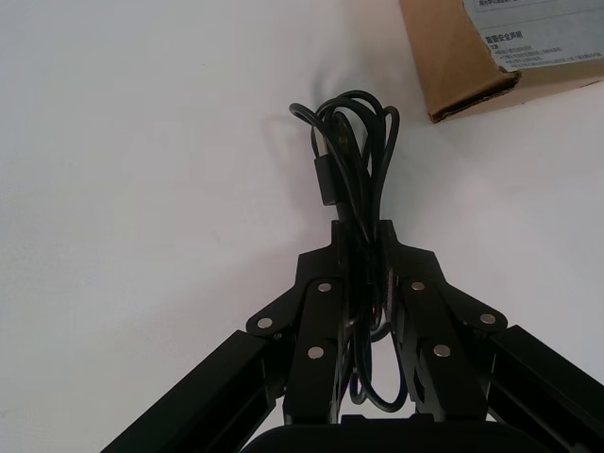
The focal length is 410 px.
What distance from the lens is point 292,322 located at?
102mm

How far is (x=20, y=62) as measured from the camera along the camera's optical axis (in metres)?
0.15

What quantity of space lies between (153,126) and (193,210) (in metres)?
0.04

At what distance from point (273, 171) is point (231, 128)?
24mm

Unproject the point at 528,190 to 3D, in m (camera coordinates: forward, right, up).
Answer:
(0.229, 0.132, 0.021)

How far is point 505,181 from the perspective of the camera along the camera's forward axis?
0.22 m

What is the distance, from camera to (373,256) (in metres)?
0.14

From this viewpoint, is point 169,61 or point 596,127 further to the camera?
point 596,127

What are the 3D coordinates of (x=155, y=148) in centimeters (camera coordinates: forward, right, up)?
(16.6, -5.7, 3.0)

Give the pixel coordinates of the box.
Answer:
(461, 65)

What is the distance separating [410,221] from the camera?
0.20 meters

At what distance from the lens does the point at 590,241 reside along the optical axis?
0.25m

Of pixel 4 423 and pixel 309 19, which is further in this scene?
pixel 309 19

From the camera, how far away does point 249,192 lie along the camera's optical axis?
0.583 ft

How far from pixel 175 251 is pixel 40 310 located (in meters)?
0.05

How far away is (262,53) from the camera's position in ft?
0.59

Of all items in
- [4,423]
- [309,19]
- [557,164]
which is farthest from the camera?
[557,164]

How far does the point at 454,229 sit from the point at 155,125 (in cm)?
15.1
